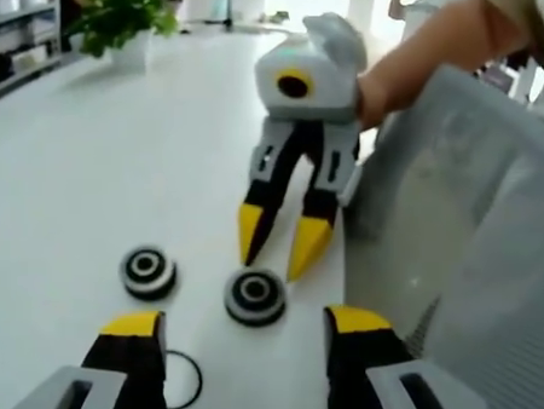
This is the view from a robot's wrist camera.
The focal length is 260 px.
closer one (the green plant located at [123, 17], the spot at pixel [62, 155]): the spot at pixel [62, 155]
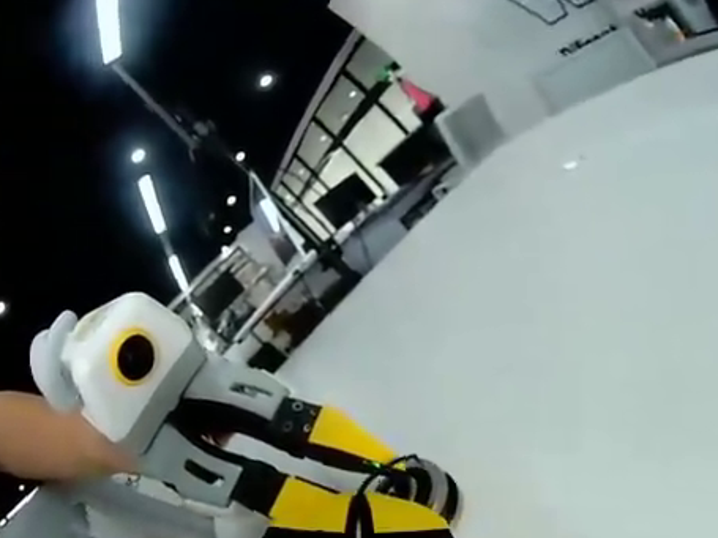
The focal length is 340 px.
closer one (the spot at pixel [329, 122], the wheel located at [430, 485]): the wheel located at [430, 485]
